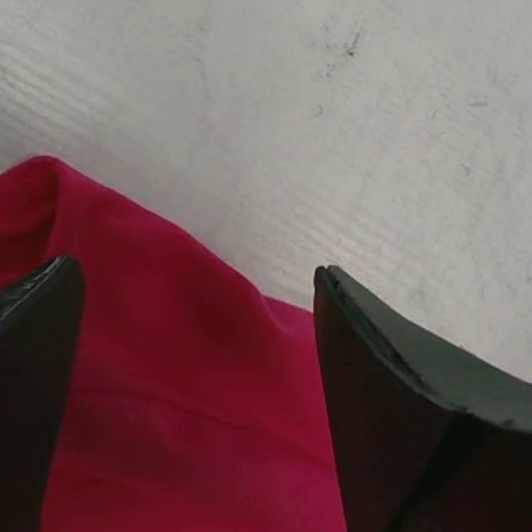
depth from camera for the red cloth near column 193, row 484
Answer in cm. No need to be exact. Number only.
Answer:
19
